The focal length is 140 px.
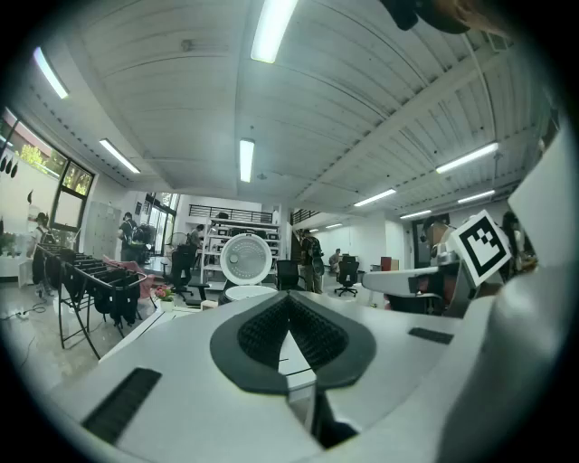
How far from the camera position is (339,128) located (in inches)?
66.42

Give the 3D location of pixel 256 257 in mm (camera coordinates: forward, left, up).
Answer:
(716, 169, -163)

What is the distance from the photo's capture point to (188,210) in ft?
14.022

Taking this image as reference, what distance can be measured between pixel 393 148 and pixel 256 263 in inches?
110.66

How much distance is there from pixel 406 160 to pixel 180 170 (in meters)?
4.948

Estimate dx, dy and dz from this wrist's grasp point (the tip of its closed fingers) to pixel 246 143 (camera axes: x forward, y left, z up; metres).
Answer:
(1.494, 0.555, 1.167)

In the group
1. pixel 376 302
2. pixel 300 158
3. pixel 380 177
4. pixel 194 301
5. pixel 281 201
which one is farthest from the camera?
pixel 281 201

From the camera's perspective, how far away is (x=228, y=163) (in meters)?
2.519

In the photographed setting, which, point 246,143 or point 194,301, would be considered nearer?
point 194,301

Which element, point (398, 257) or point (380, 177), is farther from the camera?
point (398, 257)

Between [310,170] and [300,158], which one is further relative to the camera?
[310,170]

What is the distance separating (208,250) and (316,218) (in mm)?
4191

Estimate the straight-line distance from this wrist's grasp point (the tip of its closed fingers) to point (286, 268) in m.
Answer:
2.920

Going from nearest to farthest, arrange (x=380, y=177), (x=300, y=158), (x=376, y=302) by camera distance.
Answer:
(x=376, y=302) < (x=300, y=158) < (x=380, y=177)

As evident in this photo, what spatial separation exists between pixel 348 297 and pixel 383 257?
236.9 cm

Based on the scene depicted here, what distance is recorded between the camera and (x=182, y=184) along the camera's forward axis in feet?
10.653

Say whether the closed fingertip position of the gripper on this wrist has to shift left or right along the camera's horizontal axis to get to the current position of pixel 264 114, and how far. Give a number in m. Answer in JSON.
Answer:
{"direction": "left", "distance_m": 0.316}

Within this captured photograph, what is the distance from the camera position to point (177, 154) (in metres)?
2.052

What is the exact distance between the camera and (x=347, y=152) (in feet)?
7.142

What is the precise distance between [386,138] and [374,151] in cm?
45.9

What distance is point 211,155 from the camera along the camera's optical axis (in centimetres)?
222.1

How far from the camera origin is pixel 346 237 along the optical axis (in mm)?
5582

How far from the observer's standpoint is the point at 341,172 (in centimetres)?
264.4

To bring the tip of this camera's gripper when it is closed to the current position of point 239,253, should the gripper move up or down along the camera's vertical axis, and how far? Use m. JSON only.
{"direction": "down", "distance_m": 0.084}

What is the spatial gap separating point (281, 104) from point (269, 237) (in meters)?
2.986

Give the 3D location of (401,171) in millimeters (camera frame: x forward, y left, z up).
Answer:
(2419, -2547, 1257)

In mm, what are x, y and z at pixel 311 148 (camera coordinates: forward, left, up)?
(2170, -415, 1369)
